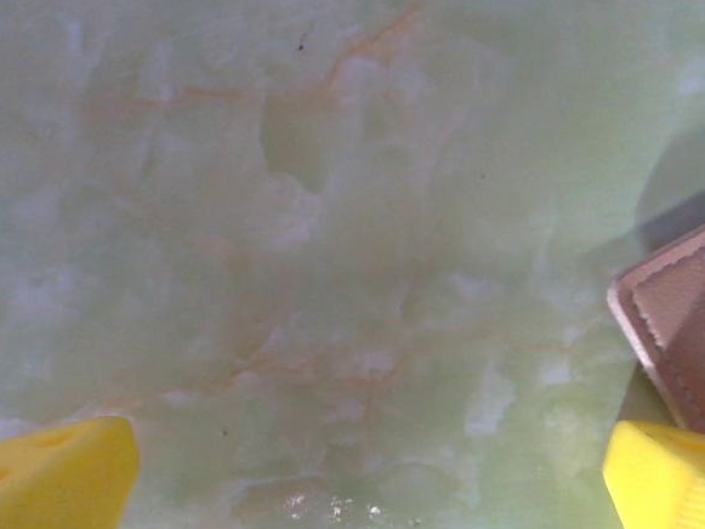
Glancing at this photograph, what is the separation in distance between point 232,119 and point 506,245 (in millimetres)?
60

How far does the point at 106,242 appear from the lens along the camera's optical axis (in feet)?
0.332

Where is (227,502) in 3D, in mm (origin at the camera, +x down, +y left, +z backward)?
(51, 27, -102)

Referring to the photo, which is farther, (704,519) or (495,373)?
(495,373)

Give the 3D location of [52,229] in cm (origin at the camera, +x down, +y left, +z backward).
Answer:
(-0.7, 6.4, -10.2)

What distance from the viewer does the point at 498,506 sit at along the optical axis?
0.095 metres

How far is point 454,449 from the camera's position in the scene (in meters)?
0.096

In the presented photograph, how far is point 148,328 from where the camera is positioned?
101 millimetres

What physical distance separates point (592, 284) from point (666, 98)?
0.037m

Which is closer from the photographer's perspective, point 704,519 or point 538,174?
point 704,519

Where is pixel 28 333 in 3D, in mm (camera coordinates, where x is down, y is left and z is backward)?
(15, 70, -104)

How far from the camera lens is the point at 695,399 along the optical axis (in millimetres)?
89

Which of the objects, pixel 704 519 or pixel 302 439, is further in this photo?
pixel 302 439

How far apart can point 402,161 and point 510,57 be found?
0.029m

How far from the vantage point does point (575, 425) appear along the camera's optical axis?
0.093 m

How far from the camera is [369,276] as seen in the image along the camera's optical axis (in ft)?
0.313

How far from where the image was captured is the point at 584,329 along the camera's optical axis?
0.091m

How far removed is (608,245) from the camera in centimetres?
9.0

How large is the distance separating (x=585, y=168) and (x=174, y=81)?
0.084 meters

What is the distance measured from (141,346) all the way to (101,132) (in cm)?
4.5

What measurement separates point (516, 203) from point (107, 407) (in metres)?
0.095
